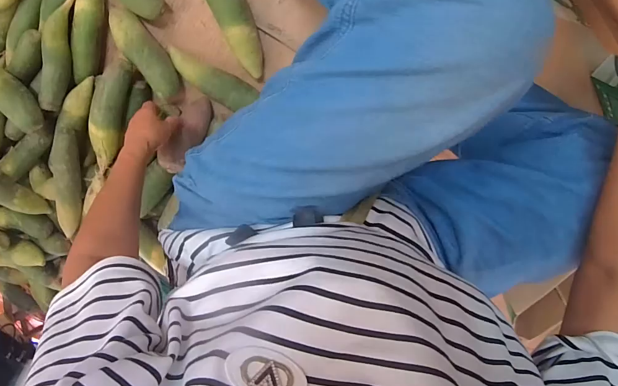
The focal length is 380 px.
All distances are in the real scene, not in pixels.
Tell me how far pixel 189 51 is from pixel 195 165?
34.0 cm

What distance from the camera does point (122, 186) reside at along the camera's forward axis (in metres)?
0.394

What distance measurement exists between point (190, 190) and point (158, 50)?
1.133ft

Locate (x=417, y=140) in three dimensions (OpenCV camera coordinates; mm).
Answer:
(66, -30, 222)

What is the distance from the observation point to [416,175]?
17.81 inches

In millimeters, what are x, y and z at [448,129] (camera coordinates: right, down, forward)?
(84, -35, 214)

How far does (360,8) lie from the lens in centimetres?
21.1

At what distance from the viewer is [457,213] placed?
1.307ft

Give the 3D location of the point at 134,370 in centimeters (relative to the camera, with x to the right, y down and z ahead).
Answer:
(-8.2, 9.1, 16.1)

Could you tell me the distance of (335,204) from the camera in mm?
310

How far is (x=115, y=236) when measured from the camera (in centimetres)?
35.6

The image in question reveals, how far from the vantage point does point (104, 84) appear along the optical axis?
548 millimetres

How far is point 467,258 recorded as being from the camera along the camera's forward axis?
1.301ft

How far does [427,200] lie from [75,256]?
0.381 m

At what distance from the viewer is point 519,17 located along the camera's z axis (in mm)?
160
